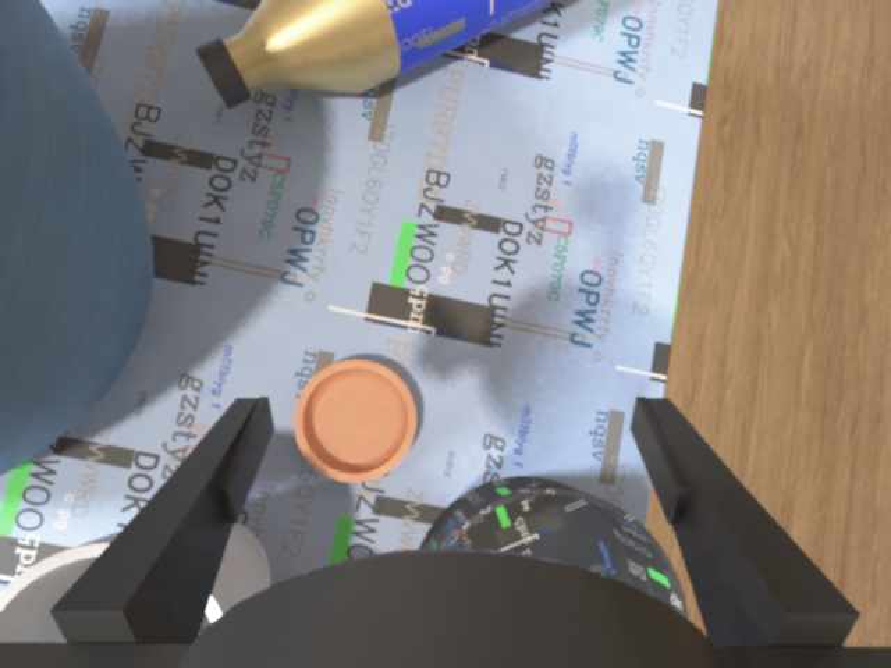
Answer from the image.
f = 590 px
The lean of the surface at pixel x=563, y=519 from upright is 90 deg.
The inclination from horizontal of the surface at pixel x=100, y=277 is 83 deg.
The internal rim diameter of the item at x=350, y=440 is 5.2 centimeters.
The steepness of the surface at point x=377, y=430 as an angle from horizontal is 0 deg.
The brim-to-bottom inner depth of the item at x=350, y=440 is 1.1 centimeters.
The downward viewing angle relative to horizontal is 81 deg.
